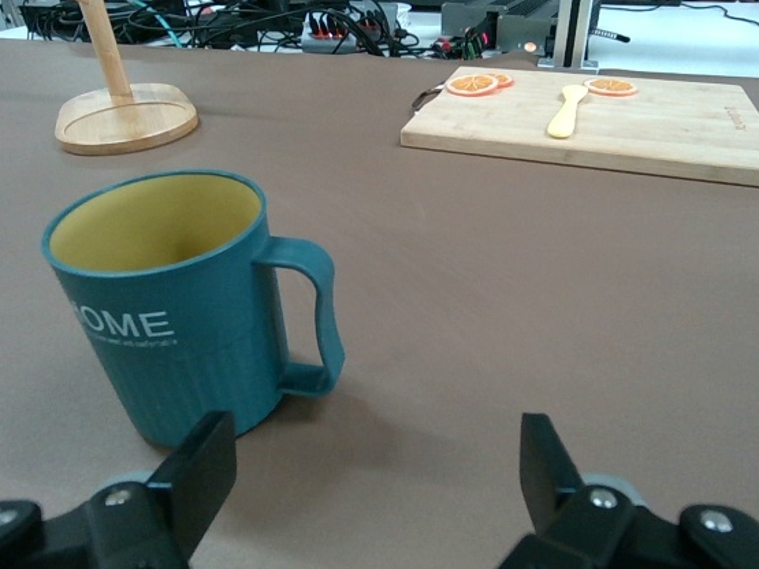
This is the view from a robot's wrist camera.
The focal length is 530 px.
<question>Does the cup come after or before the image centre in a right-to-left scan?
A: before
B: after</question>
<answer>B</answer>
<question>During a left-to-right gripper sweep in the camera's view, is the cup reached before or after the gripper's present spot?
A: before
B: after</question>
<answer>A</answer>
